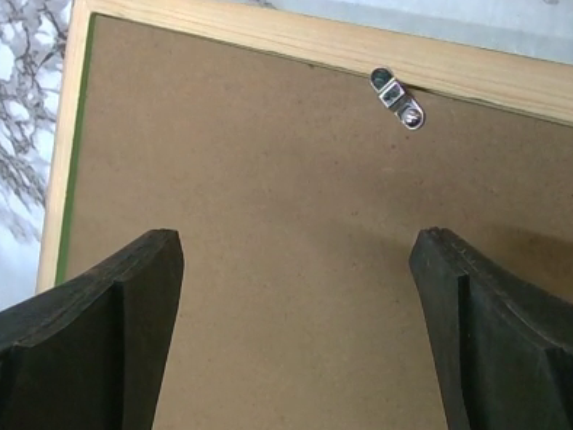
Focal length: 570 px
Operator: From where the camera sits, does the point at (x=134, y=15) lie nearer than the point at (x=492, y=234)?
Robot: no
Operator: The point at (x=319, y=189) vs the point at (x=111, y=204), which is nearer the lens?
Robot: the point at (x=319, y=189)
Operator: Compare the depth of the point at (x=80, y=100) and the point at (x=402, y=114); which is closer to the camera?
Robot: the point at (x=402, y=114)
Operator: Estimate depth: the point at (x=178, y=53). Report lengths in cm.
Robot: 23.0 centimetres
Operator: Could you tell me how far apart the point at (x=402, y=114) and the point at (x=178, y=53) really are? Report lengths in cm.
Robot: 10.1 centimetres
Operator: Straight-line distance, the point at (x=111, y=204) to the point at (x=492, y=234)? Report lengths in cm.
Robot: 17.0 centimetres
